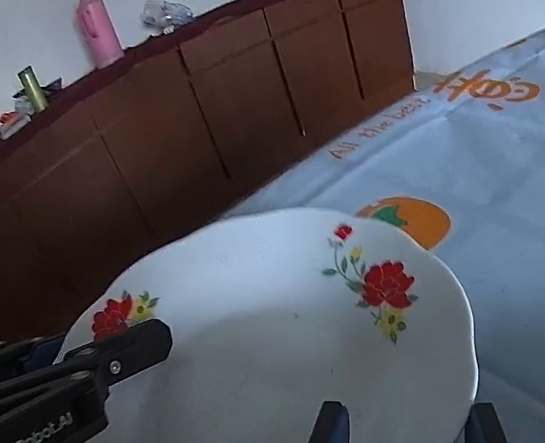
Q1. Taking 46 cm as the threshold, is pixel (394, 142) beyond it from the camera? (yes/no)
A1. no

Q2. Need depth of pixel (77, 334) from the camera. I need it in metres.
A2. 0.193 m from the camera.

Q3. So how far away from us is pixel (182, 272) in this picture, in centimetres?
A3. About 21.1 cm from the camera.

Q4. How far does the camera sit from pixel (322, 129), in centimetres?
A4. About 214.7 cm from the camera.

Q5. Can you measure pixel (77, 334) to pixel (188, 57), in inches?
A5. Just about 65.1 in.

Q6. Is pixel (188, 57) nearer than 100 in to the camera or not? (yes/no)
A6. yes

